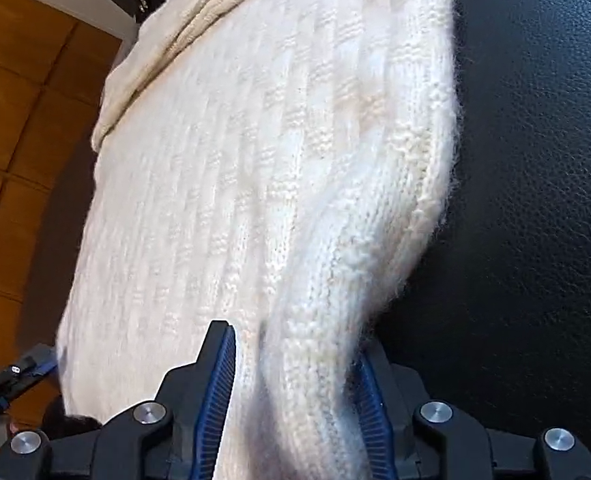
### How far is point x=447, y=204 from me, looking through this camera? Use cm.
11.8 centimeters

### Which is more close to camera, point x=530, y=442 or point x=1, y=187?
point x=530, y=442

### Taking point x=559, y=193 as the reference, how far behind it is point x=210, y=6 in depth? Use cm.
23.3 centimeters

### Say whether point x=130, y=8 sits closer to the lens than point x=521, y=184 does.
no

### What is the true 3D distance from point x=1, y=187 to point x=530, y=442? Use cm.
146.1 centimeters

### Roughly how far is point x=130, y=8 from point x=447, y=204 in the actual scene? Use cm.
142.8 centimeters

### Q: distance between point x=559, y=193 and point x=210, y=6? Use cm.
33.3 centimeters

